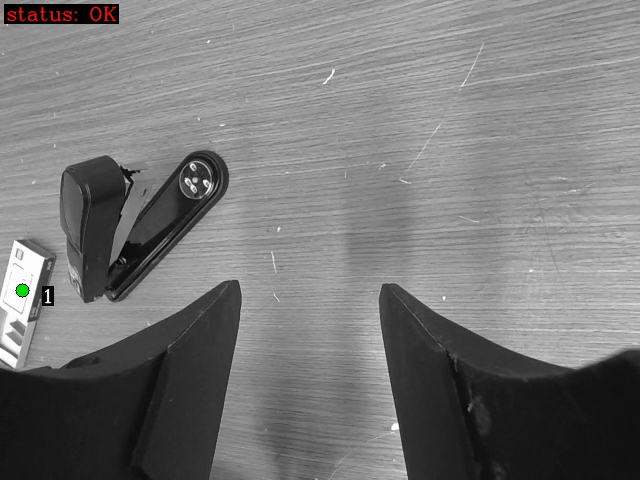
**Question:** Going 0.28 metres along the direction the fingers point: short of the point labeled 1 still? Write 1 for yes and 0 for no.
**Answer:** 0

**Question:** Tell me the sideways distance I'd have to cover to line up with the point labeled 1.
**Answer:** 0.268 metres left

